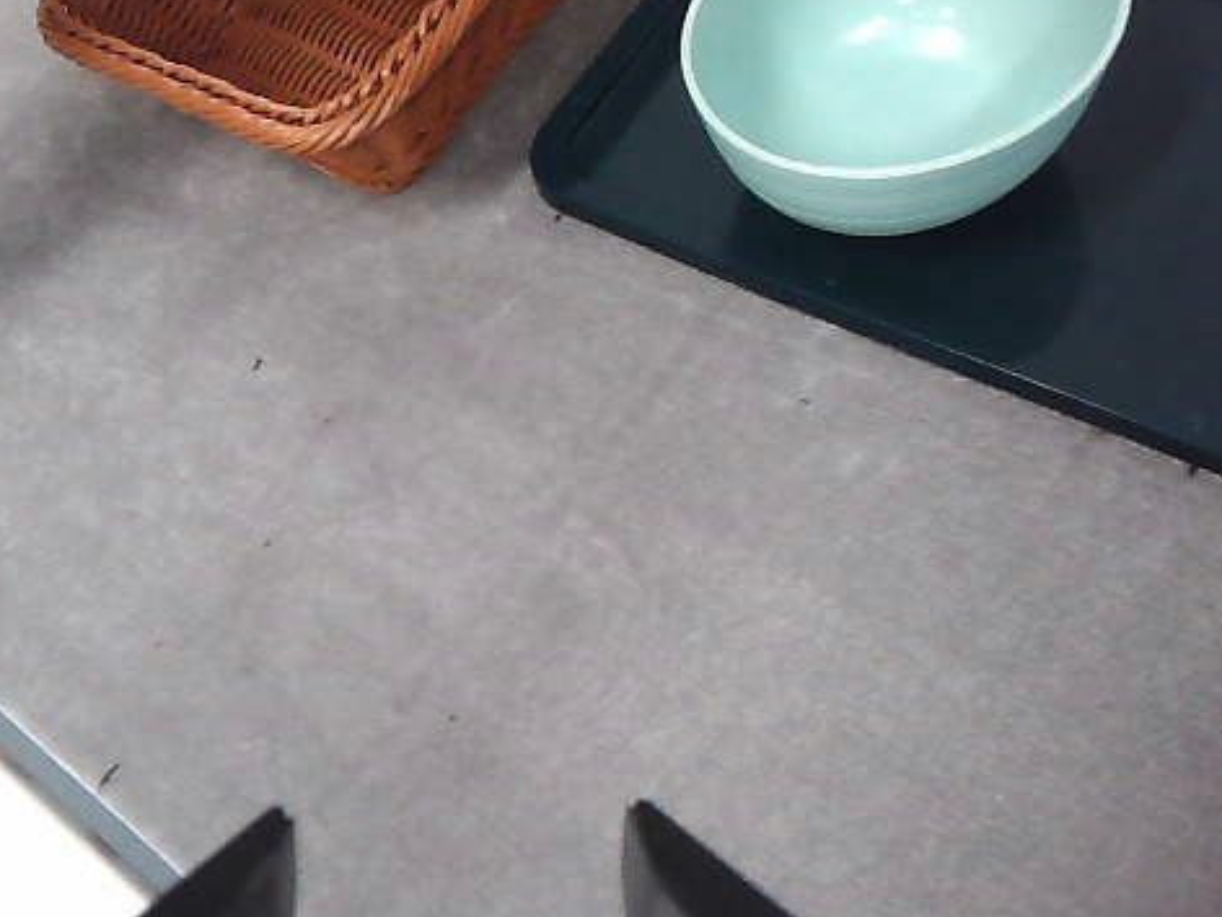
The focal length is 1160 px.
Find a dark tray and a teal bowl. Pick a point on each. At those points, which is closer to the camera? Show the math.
Dark tray: pixel (1096, 294), depth ≈ 33.8 cm
Teal bowl: pixel (878, 86), depth ≈ 39.0 cm
Depths: 33.8 < 39.0
Closer to the camera: dark tray
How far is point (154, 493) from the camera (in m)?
0.426
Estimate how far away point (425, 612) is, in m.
0.368
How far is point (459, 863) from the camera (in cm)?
33.0
